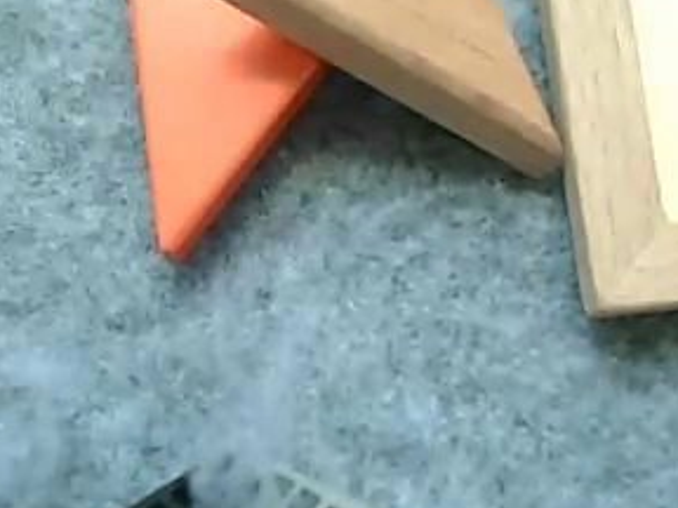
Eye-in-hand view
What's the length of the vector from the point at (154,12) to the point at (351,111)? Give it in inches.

1.1

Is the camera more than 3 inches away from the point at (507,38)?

Yes.

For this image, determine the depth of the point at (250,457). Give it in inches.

5.2

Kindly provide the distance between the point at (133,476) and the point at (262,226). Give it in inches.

1.4

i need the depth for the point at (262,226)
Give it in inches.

5.4

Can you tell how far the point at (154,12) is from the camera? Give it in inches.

5.2

